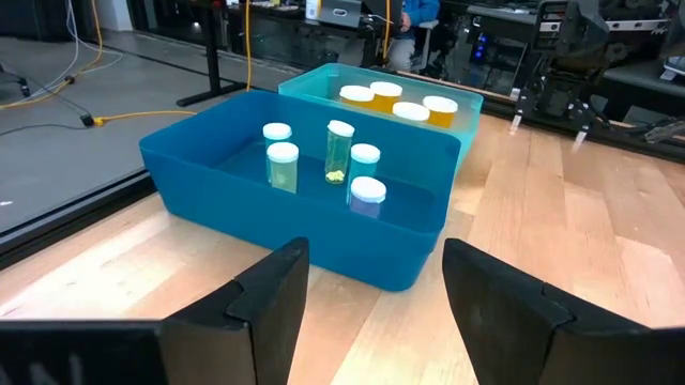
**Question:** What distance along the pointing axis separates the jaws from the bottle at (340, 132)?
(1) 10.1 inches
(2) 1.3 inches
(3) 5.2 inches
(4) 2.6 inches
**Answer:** (1) 10.1 inches

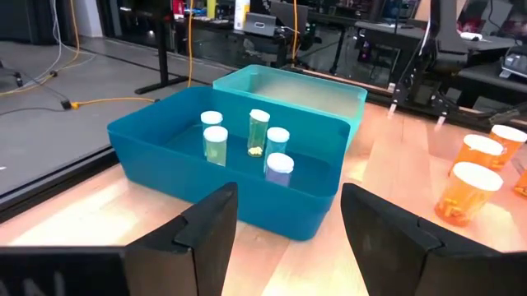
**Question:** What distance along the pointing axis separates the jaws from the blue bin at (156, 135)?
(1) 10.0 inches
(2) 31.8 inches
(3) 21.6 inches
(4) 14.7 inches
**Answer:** (1) 10.0 inches

